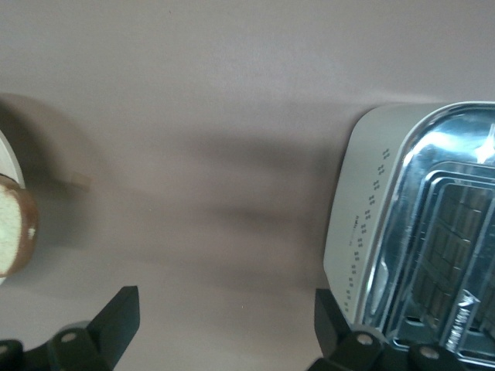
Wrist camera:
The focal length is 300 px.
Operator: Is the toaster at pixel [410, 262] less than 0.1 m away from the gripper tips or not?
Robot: No
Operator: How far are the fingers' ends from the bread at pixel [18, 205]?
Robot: Approx. 30 cm
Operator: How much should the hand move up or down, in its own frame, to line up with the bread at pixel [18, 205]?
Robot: 2 cm up
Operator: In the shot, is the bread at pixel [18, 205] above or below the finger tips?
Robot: Above
